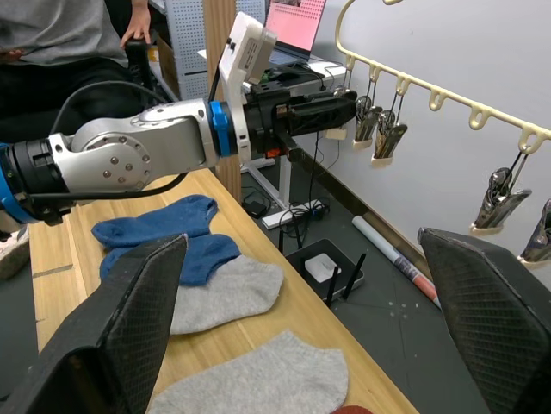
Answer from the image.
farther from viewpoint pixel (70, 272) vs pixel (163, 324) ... Pixel (70, 272)
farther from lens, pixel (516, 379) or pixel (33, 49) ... Pixel (33, 49)
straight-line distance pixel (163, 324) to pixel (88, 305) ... 0.023 m
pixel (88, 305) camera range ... 0.066 m
